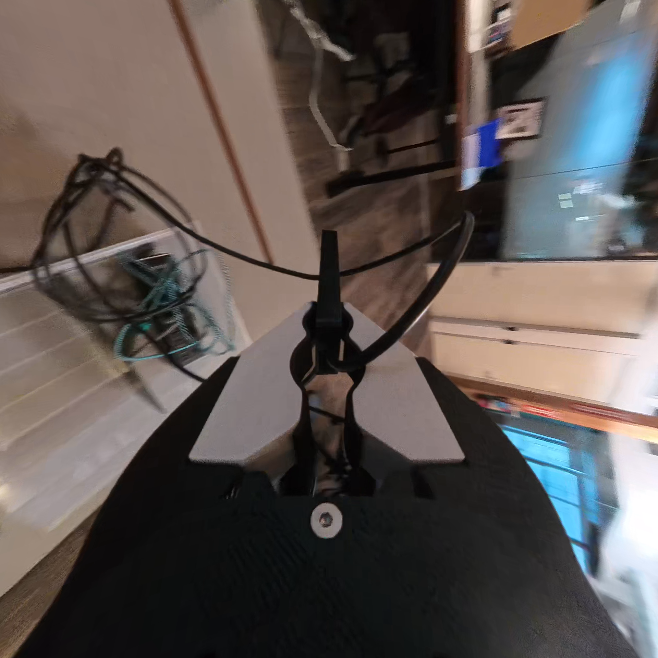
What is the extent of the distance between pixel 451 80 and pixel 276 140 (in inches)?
47.15

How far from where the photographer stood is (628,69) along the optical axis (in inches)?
89.22

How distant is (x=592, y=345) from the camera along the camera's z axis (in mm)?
3489

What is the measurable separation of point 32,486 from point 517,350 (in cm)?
486.5

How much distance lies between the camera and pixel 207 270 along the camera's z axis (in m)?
0.461

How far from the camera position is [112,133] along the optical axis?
0.345 m

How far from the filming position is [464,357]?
4623 millimetres

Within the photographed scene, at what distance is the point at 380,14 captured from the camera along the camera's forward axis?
1453 mm

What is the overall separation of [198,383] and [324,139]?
6.141 ft

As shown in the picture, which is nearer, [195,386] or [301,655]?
[301,655]

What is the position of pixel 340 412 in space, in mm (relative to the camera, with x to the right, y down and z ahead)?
(98, 716, 2367)

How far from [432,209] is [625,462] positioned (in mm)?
4010

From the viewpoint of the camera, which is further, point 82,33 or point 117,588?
point 82,33

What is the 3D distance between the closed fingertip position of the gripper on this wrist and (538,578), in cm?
12.6

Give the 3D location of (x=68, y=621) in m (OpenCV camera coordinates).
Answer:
(-0.039, 0.044, 0.042)

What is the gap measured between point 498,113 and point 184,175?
2424 millimetres

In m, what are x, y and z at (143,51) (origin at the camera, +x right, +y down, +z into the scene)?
(-0.243, -0.364, 0.361)

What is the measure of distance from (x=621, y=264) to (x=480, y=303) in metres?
1.441

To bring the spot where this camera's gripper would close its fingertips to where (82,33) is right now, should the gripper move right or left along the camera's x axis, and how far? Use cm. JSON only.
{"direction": "left", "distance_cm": 27.8}

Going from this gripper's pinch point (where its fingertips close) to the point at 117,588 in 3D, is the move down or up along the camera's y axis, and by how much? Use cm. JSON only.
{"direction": "down", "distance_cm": 5.4}

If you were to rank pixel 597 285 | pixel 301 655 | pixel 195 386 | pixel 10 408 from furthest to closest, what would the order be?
pixel 597 285, pixel 195 386, pixel 10 408, pixel 301 655

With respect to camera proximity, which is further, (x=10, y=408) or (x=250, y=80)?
(x=250, y=80)

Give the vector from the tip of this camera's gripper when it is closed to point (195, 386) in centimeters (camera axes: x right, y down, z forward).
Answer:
(-22.8, 11.2, 32.0)

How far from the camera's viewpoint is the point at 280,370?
0.090 m

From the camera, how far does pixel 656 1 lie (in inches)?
80.60

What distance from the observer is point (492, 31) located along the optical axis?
1.321 meters

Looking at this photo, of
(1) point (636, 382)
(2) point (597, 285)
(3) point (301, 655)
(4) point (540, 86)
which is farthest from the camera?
(1) point (636, 382)
